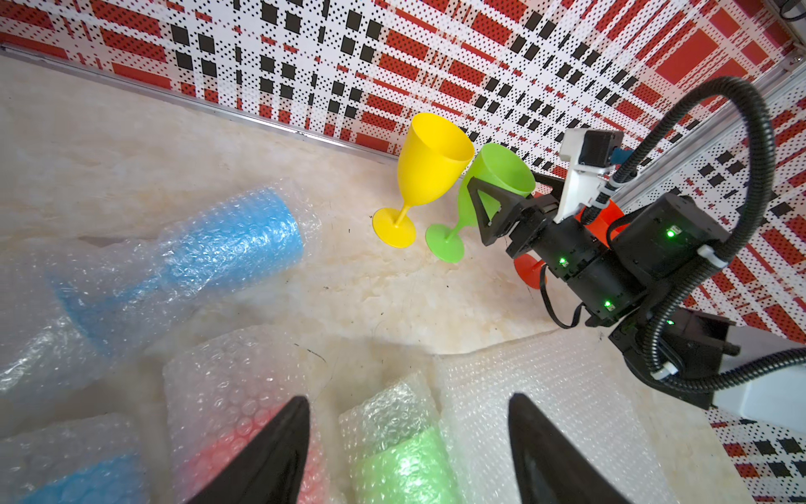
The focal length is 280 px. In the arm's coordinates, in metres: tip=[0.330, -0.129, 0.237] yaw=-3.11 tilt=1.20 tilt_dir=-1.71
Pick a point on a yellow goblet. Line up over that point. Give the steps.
Yellow goblet: pixel (440, 165)
Where the gripper would land: (319, 458)
Offset right in the image ≈ 0.069 m
Offset up in the image ≈ 0.251 m
Image right, in the arm's axes = (cos(yaw), sin(yaw)) = (cos(-3.11), sin(-3.11)) = (-1.000, -0.032)
Image up, in the arm's axes = (-sin(yaw), cos(yaw)) = (0.032, -1.000)
Move = offset right · image right + offset up · image up = 0.069 · (-1.000, -0.032) + 0.251 · (0.032, -1.000) = (-0.061, -0.253) m
Target = tip + move = (0.330, -0.129) + (-0.061, -0.253) = (0.269, -0.382) m
Length of the move = √((-0.061)² + (-0.253)²) = 0.260 m
Lined up before the move (within 0.02 m)? 0.260 ≥ 0.02, so no
